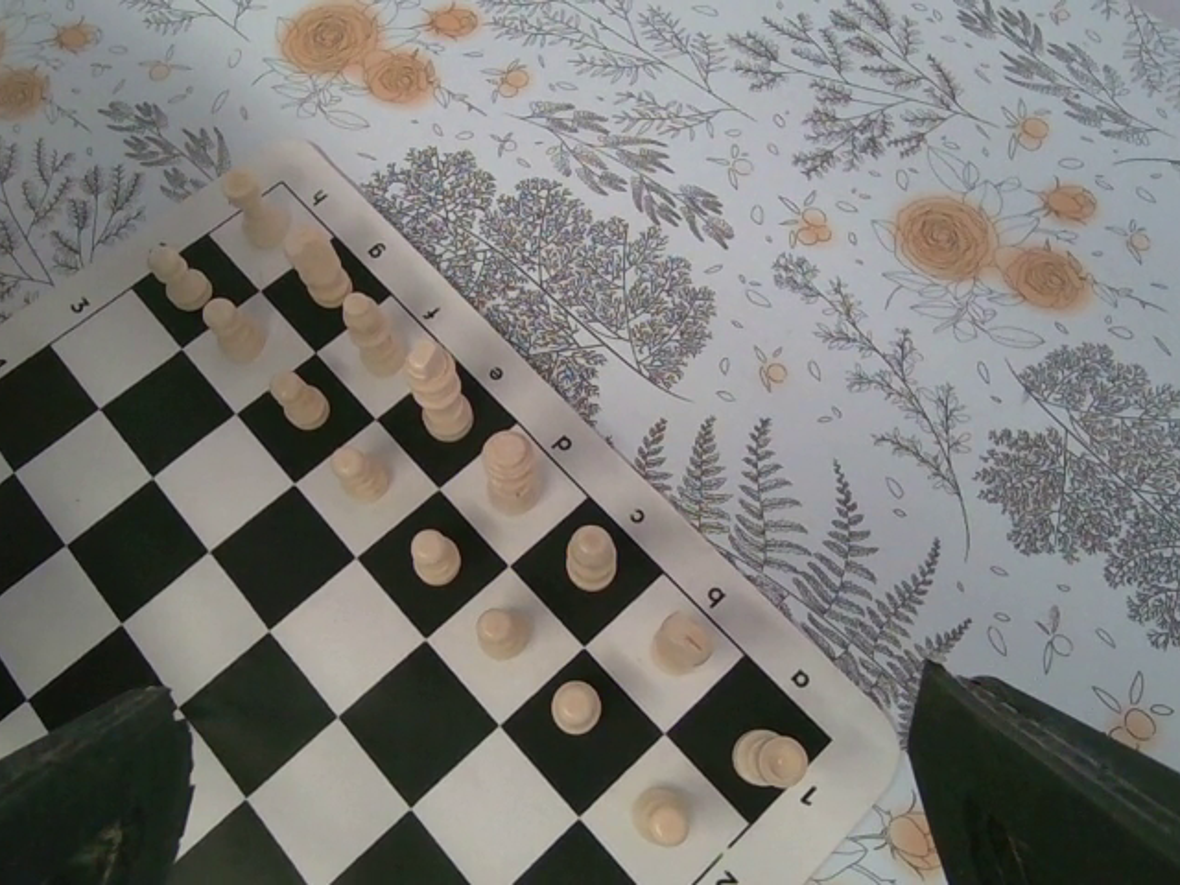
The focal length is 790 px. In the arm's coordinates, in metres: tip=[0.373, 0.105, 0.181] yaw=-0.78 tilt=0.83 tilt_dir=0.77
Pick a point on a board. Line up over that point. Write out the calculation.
Board: at (78, 535)
Where the gripper would land: (560, 755)
Gap right in the image ≈ -0.172 m
Gap up in the image ≈ 0.072 m
Image right, in the arm's axes = (cos(yaw), sin(yaw)) = (cos(-0.78), sin(-0.78)) = (0.711, -0.703)
Image up, in the arm's axes = (-sin(yaw), cos(yaw)) = (0.703, 0.711)
Move = gap right * image right + gap up * image up = -0.172 * (0.711, -0.703) + 0.072 * (0.703, 0.711) = (-0.072, 0.172) m
Target = tip + move = (0.373, 0.105) + (-0.072, 0.172) = (0.301, 0.277) m
Length of the move = sqrt((-0.072)^2 + 0.172^2) = 0.186 m
Lined up to begin with (within 0.02 m)? 0.186 >= 0.02, so no
